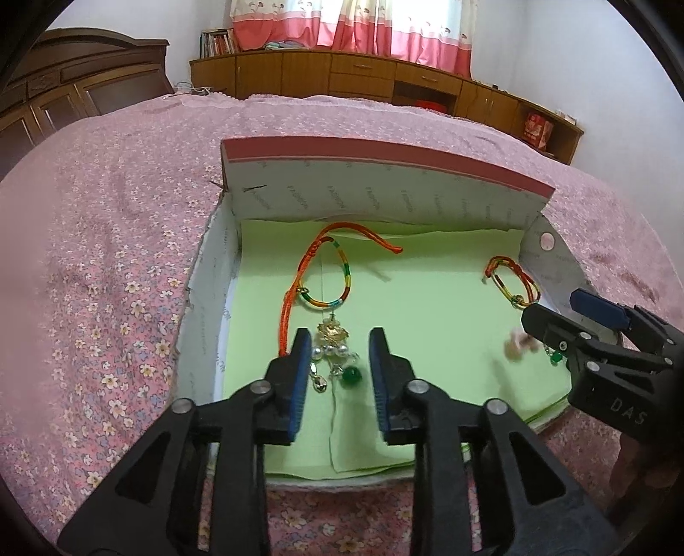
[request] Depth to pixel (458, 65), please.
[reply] 1.68 meters.
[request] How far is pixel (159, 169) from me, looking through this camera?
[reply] 0.28 meters.
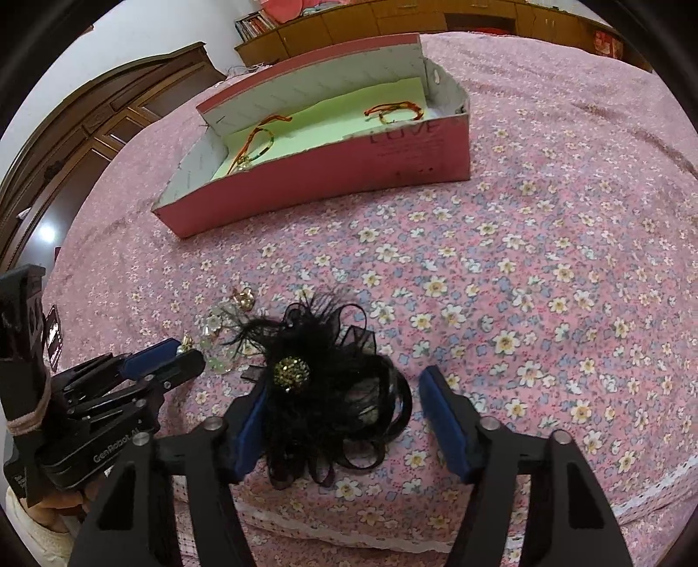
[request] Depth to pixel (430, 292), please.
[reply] 0.12 meters.
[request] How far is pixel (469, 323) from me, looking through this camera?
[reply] 0.11 meters.
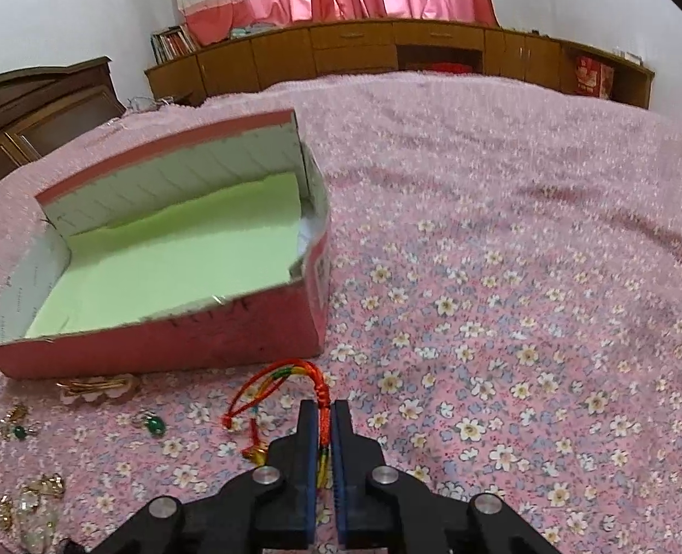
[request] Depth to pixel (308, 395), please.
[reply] 0.15 meters.
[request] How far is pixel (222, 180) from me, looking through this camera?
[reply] 0.26 meters.
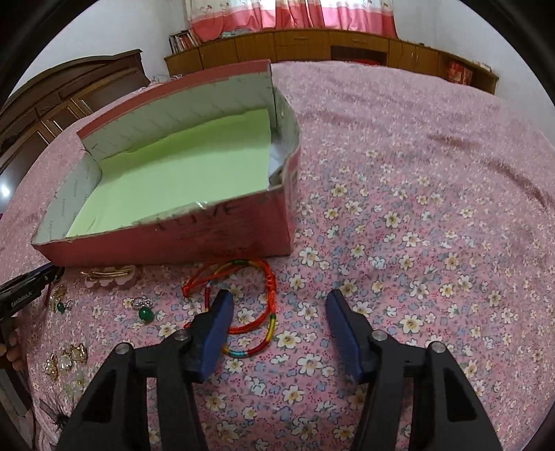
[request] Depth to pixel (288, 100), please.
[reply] 0.27 meters.
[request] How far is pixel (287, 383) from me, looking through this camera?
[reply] 0.08 meters.
